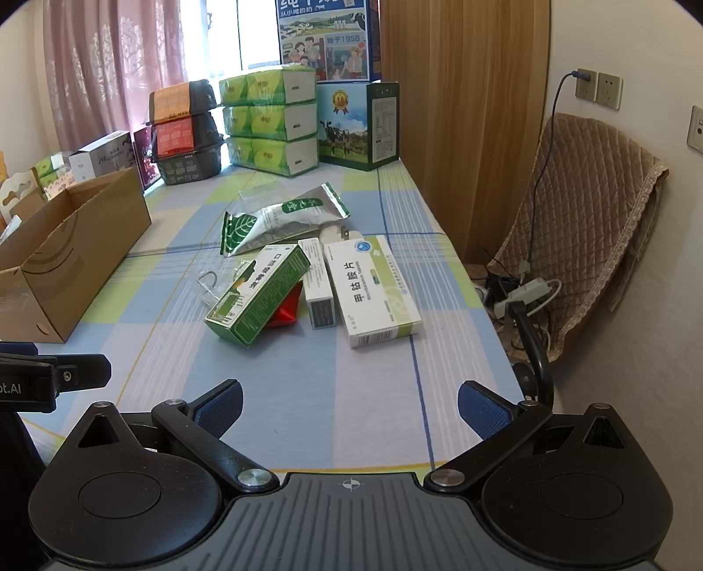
What's the distance from my viewpoint to the spot at x=266, y=429? Round it.
=> around 0.25m
How far from the camera would you say the spot at x=610, y=362 is? Round it.
=> around 0.61m
Taking the green spray box at x=259, y=295 as the closer one, how much farther is the spot at x=307, y=73? Round it.
=> around 0.26m
Is the small white box at x=318, y=285 more in the foreground than the quilted cover at x=584, y=219?
=> yes
Does the wooden panel at x=461, y=110 lie farther from the camera than the silver leaf-print pouch at x=277, y=219?
=> yes
Give me the direct distance from the silver leaf-print pouch at x=277, y=219 to the white medicine box at x=373, y=290. Round it.
=> around 0.21m
Report the depth value at the white medicine box at x=373, y=290. Round it.
=> around 0.33m
